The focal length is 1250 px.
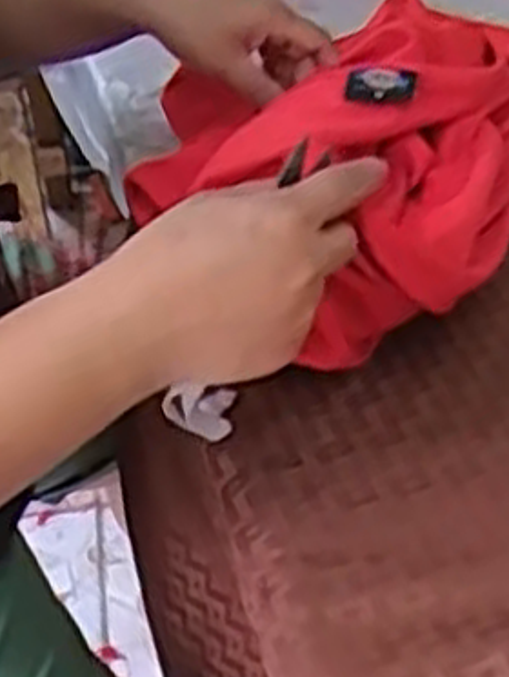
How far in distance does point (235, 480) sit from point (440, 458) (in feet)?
0.323

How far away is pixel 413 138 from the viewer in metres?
0.709

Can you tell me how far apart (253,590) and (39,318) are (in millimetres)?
155

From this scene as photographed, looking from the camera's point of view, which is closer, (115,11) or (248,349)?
(248,349)

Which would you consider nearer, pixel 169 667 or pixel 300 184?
pixel 300 184

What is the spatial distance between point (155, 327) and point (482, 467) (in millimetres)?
191

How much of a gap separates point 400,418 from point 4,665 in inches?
10.39

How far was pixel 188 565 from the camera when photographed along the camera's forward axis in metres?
0.741

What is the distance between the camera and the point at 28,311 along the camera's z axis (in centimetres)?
50.0

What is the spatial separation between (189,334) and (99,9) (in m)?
0.341

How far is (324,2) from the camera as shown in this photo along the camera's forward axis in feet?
3.300

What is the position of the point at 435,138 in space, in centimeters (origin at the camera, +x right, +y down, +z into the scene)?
(10.5, -11.7, 71.9)

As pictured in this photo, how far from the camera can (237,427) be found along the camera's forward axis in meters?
0.610

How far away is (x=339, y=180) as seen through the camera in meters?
0.532

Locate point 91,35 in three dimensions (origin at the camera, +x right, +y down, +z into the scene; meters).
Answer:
(-0.103, -0.192, 0.784)

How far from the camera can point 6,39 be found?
0.814 metres

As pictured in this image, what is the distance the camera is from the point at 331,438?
1.965 feet

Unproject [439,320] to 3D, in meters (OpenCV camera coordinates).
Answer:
(0.097, -0.010, 0.653)

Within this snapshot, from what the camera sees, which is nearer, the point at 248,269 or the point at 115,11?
the point at 248,269

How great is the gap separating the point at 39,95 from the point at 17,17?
0.871 metres

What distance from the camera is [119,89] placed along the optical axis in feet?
2.852
